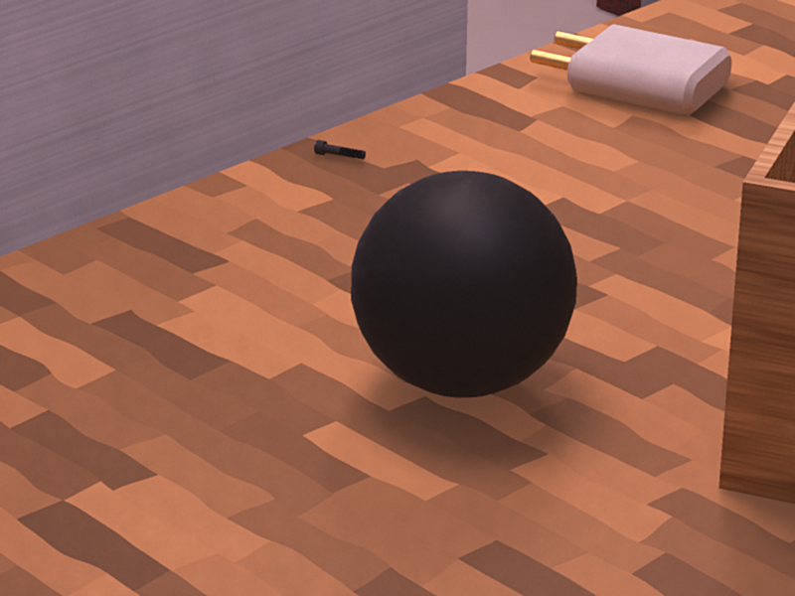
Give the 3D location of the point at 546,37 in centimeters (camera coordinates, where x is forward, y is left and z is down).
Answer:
(271.1, -15.2, -26.6)

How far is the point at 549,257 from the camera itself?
2.253ft

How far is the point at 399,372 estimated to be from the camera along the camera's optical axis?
69.7cm

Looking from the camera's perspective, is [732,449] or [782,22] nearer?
[732,449]

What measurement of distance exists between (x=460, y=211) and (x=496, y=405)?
59mm

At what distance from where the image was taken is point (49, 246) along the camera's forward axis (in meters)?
0.791

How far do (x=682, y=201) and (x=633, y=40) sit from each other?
9.5 centimetres

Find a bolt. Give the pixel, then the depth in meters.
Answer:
[337, 150], 0.846 meters

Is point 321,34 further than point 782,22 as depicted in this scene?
Yes

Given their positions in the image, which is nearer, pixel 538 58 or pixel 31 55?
pixel 538 58

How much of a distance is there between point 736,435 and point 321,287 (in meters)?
0.154

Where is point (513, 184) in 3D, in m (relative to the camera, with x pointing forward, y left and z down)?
(0.699, -0.030, -0.030)

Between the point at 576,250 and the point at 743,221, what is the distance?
0.512ft

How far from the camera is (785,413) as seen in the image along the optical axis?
65.8 centimetres

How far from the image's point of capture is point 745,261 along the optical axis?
643 millimetres

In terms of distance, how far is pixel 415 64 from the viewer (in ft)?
3.768

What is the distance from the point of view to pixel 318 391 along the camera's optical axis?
716 millimetres

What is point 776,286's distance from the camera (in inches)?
25.32
